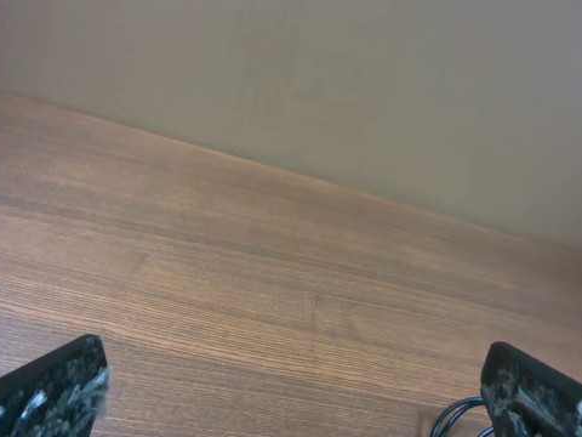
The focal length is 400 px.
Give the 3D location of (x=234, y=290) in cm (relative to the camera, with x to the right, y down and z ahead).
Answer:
(-5.2, 6.6, 36.3)

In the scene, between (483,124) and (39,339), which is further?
(483,124)

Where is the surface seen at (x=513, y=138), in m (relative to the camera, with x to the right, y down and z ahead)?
(0.348, -0.124, 0.603)

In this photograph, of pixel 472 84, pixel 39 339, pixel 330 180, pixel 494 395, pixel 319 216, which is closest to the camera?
pixel 494 395

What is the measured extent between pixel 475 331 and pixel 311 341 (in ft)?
0.65

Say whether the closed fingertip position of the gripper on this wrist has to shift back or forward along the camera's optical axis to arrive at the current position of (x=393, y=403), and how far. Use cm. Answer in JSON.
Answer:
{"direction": "forward", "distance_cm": 21.1}

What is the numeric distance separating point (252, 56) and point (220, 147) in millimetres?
147

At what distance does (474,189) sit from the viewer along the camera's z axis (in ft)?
2.13

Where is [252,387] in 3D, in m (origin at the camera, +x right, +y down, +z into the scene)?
(-0.027, 0.122, 0.283)

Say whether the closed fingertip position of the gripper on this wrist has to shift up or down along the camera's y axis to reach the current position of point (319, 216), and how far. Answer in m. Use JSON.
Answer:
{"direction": "up", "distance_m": 0.036}

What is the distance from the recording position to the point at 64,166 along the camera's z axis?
455 millimetres

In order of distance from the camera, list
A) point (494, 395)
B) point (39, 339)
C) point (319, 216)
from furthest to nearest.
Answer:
point (319, 216)
point (39, 339)
point (494, 395)

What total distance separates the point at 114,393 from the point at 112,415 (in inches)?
0.58

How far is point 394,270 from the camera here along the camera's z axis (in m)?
0.47

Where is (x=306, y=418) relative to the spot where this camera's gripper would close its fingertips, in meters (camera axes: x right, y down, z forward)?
(0.009, 0.106, 0.179)

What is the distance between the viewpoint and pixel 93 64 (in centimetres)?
56.2

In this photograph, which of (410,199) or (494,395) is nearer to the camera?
(494,395)

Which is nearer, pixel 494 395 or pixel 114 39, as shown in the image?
pixel 494 395

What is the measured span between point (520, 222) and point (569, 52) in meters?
0.28

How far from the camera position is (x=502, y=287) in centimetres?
51.0

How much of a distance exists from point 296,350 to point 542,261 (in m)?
0.49

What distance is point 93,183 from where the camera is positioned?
0.44m

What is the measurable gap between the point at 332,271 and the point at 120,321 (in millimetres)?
221

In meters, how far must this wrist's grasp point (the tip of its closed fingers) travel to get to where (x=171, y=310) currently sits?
0.25

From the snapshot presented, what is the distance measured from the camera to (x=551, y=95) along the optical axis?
22.32 inches

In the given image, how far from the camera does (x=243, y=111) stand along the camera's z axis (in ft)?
1.94

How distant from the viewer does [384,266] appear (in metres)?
0.47
